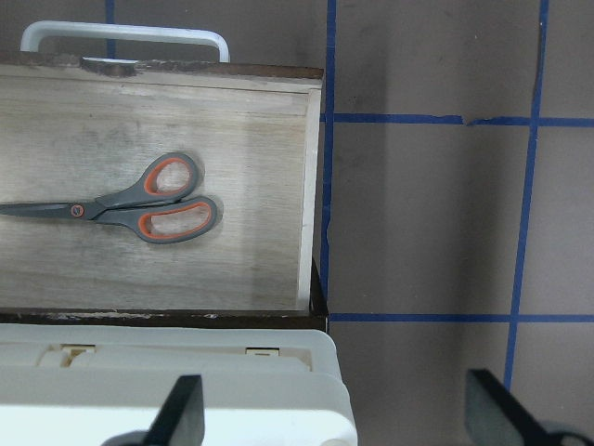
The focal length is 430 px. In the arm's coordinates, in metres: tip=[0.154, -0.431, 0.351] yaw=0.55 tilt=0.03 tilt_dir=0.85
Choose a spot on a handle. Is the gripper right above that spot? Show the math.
Handle: pixel (40, 30)
Going straight down, the gripper lands at: (309, 273)
Offset right in the image ≈ -0.209 m
Offset up in the image ≈ 0.199 m
Image right, in the arm's axes = (cos(yaw), sin(yaw)) = (cos(0.55), sin(0.55)) = (0.853, 0.523)
Image up, in the arm's axes = (-sin(yaw), cos(yaw)) = (-0.523, 0.853)
Move = offset right · image right + offset up · image up = -0.209 · (0.853, 0.523) + 0.199 · (-0.523, 0.853) = (-0.282, 0.060) m
Target = tip + move = (0.154, -0.431) + (-0.282, 0.060) = (-0.128, -0.371) m
Length of the move = √((-0.282)² + 0.060²) = 0.288 m
Lined up (within 0.02 m)? 0.288 ≥ 0.02, so no
